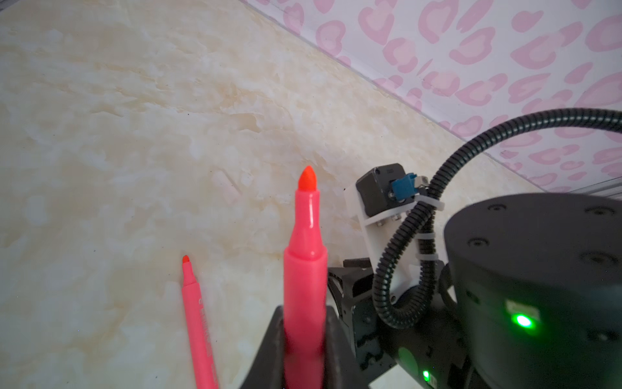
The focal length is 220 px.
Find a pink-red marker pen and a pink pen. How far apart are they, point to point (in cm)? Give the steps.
Pink-red marker pen: pixel (305, 255), depth ≈ 7.2 cm
Pink pen: pixel (197, 350), depth ≈ 18.2 cm
Gap in the image plane ≈ 13.6 cm
Depth gap = 18.2 − 7.2 = 11.0 cm
Total distance = √(gap in the image plane² + depth gap²) = √(13.6² + 11.0²) = 17.5 cm
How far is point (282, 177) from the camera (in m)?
0.288
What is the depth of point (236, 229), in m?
0.241
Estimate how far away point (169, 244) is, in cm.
21.2
